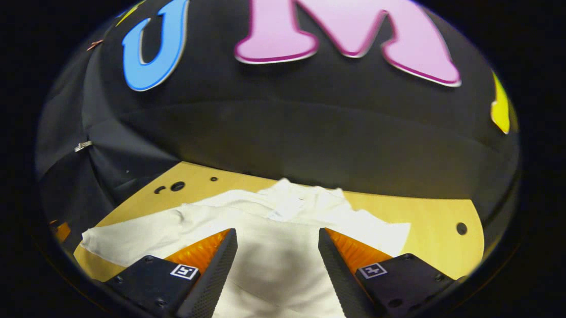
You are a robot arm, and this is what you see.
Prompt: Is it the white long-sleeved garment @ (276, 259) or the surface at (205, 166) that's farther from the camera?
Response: surface at (205, 166)

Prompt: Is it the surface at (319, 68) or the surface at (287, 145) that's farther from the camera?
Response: surface at (287, 145)

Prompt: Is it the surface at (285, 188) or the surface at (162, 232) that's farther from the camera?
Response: surface at (285, 188)

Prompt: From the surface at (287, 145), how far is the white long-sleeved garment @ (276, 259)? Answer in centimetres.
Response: 24.5

